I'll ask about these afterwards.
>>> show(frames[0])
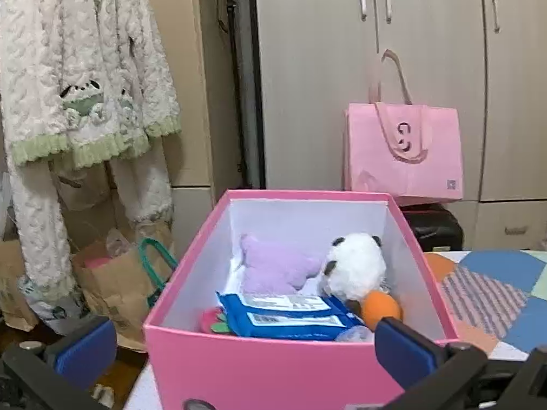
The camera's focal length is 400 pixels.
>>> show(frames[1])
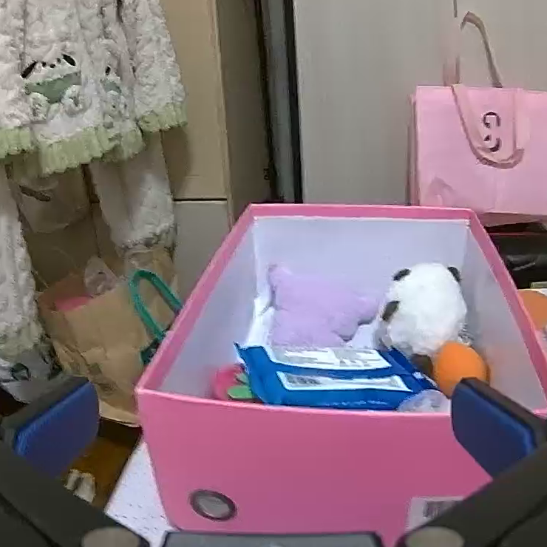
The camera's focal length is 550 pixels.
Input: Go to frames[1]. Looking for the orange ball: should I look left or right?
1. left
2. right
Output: 2
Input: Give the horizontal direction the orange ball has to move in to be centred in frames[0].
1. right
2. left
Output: 2
